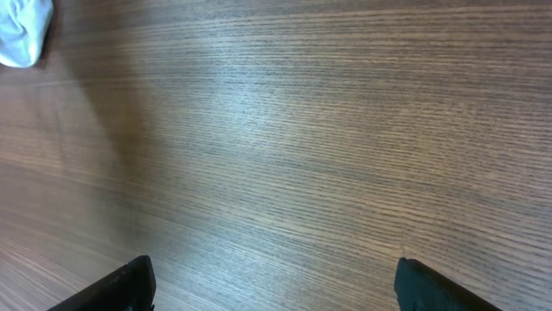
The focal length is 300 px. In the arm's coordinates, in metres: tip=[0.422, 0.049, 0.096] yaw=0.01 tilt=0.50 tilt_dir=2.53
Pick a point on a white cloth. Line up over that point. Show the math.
White cloth: pixel (22, 16)
Where the gripper would land: (348, 196)
Error right in the picture: about -0.354 m
Error up in the picture: about 0.156 m
Picture right, in the arm's axes = (cos(yaw), sin(yaw)) = (cos(0.01), sin(0.01)) = (1.000, 0.010)
Picture up, in the arm's axes = (-sin(yaw), cos(yaw)) = (-0.010, 1.000)
Move = error right * picture right + error up * picture up = -0.354 * (1.000, 0.010) + 0.156 * (-0.010, 1.000) = (-0.356, 0.152) m
Target = tip + move = (0.422, 0.049) + (-0.356, 0.152) = (0.066, 0.201) m
Length of the move = sqrt((-0.356)^2 + 0.152^2) = 0.387 m
Lined up to begin with (within 0.02 m)? 0.387 >= 0.02, so no
